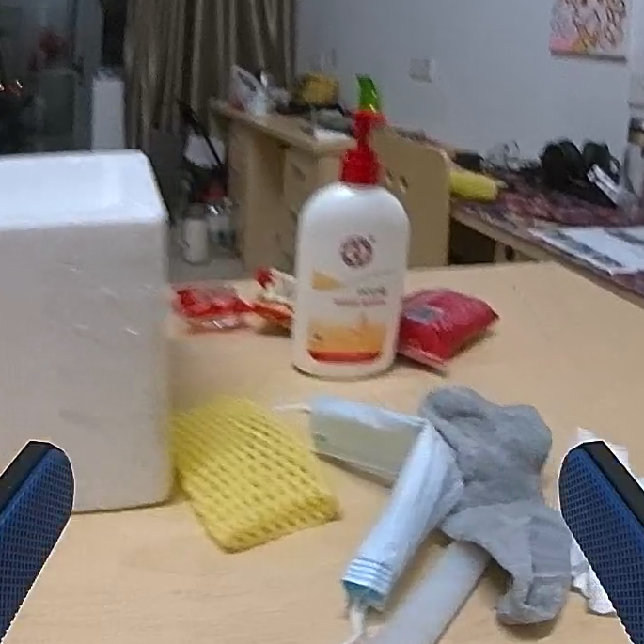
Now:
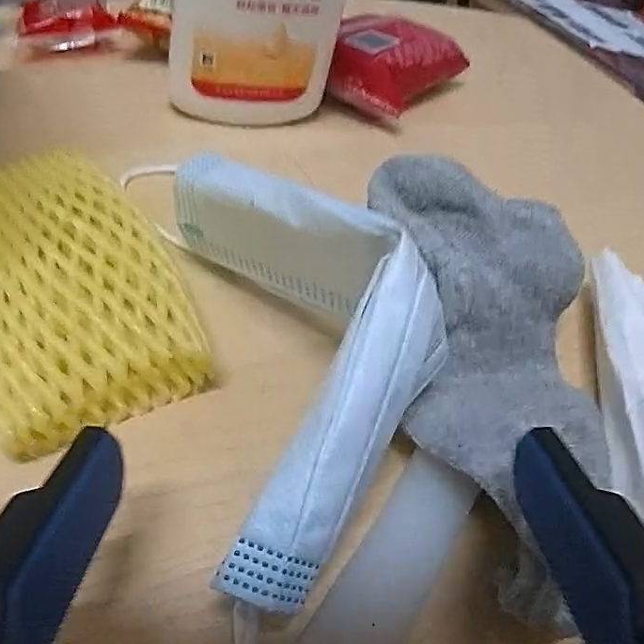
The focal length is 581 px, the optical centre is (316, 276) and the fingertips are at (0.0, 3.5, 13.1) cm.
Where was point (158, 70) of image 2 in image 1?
[282, 343]
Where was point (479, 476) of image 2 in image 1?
[488, 547]
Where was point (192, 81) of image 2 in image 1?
[308, 351]
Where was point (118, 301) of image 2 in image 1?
[285, 471]
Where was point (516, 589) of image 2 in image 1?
[514, 600]
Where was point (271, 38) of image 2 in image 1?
[356, 322]
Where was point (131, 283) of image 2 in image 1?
[291, 462]
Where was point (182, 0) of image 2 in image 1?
[300, 301]
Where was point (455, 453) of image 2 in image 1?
[472, 536]
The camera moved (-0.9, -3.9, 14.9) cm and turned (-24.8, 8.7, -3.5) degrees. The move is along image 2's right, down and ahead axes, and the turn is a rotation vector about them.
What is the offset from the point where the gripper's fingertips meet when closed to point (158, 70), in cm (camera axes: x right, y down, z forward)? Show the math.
In image 1: (282, 343)
Lens distortion: too large to triangulate
Estimated depth ≈ 31.2 cm
Right of the camera ≈ -9.1 cm
Down from the camera ≈ -11.9 cm
From the fingertips = (right, down, depth) − fingertips = (-9.1, -11.9, 31.2) − (0.0, 3.5, 13.1) = (-9.1, -15.4, 18.1) cm
If I closed now, would that point be between the fingertips? no
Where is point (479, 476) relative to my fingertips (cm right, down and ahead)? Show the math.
In image 1: (488, 547)
Lens distortion: too large to triangulate
Estimated depth ≈ 13.4 cm
Right of the camera ≈ 4.0 cm
Down from the camera ≈ 4.9 cm
From the fingertips = (right, down, depth) − fingertips = (4.0, 4.9, 13.4) − (0.0, 3.5, 13.1) = (4.0, 1.4, 0.3) cm
If I closed now, would that point be between the fingertips? maybe
